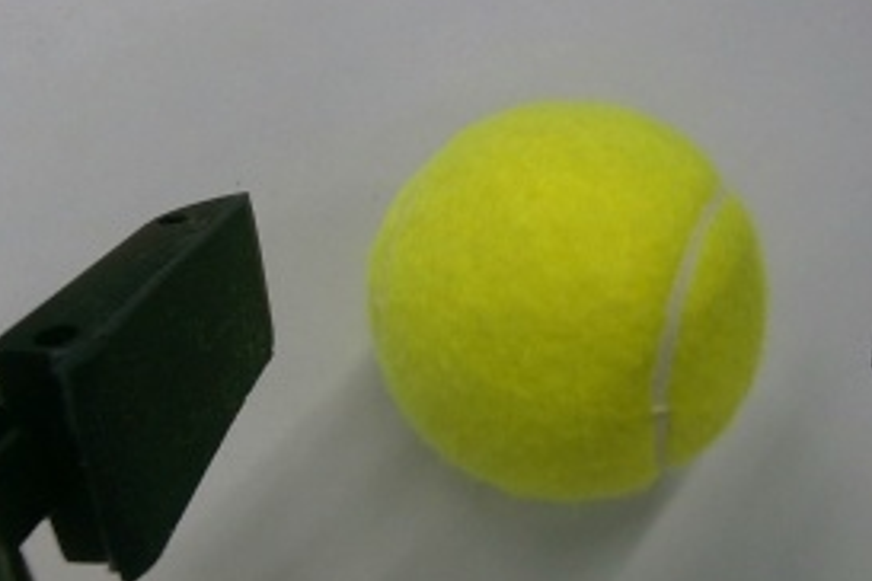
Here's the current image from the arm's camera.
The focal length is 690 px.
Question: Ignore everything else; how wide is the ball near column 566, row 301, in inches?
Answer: 2.3

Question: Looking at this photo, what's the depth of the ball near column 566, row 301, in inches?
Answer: 3.5

